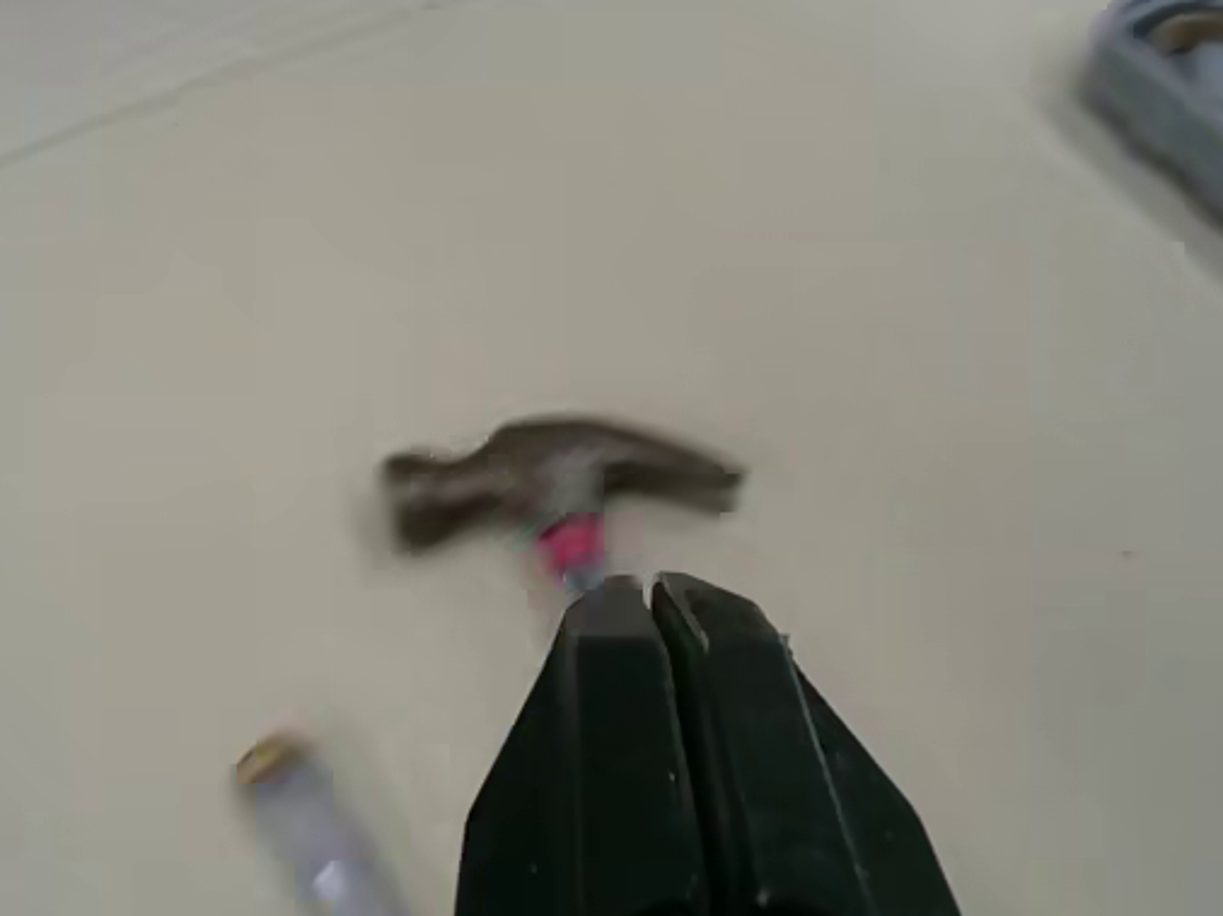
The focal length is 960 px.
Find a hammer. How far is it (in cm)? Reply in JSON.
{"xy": [547, 474], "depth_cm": 19.5}
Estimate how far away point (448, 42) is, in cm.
27.8
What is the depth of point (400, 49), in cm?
27.7
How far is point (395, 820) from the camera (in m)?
0.177
